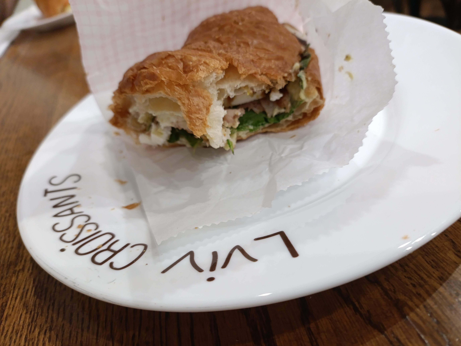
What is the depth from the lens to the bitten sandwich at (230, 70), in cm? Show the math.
Opposite edges: (110, 123), (309, 44)
Real span across the line of sight ≈ 13.8 cm
Apparent span = √((309 - 110)² + (123 - 44)²) = 214 px
Focal length ≈ 330 px
Distance = focal length × real span / apparent span = 330 × 13.8 / 214 = 21.3 cm
